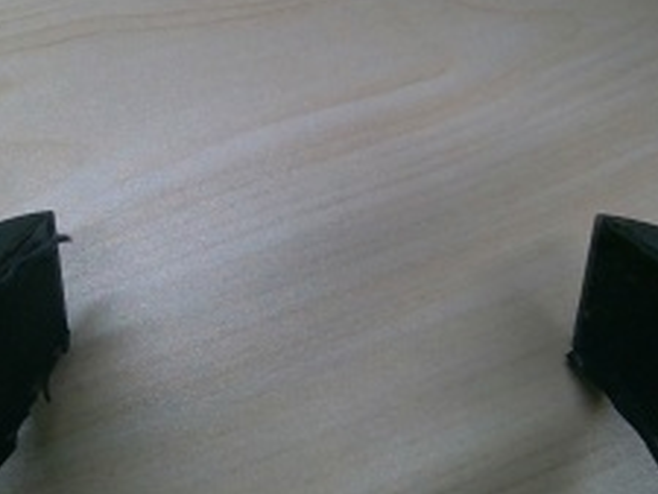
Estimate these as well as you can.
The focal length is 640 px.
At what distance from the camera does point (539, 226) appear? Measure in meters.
0.117 m
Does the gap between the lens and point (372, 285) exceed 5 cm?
Yes
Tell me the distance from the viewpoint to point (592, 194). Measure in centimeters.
12.1 cm
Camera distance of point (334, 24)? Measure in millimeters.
134 mm
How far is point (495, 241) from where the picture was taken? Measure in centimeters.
11.5 cm
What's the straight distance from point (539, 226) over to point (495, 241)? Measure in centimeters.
0.9 cm
